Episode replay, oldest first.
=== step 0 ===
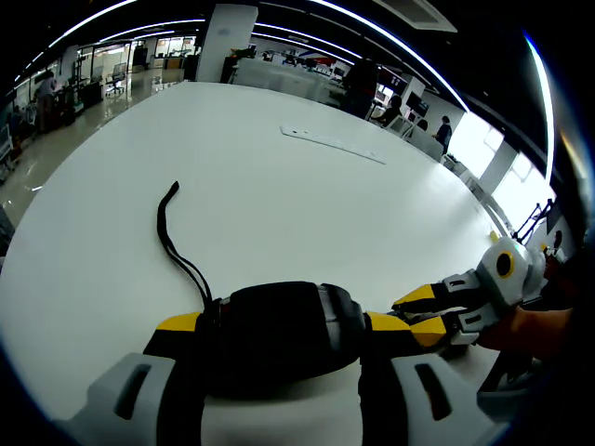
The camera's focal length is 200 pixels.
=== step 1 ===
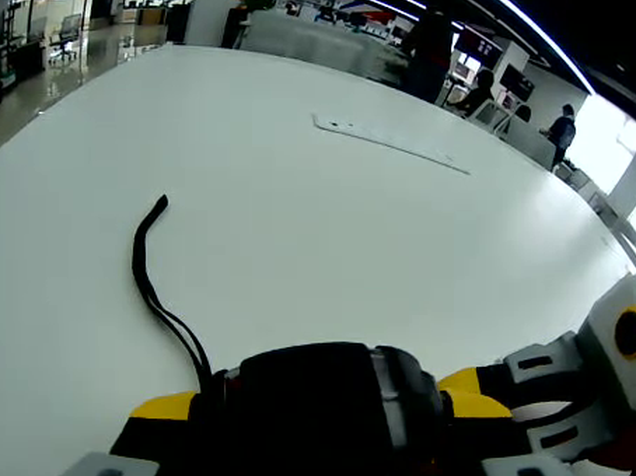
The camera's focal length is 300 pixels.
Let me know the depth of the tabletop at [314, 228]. 0.242 m
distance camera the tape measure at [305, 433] 0.066 m
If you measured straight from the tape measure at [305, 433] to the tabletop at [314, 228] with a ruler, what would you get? 0.186 m
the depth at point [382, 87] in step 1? 0.885 m
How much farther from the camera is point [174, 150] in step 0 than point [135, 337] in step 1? 0.114 m
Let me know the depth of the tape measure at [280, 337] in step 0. 0.063 m
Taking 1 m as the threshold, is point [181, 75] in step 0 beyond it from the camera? yes
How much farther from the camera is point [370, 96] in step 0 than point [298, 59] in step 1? 1.273 m
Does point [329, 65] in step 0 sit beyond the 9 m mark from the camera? no
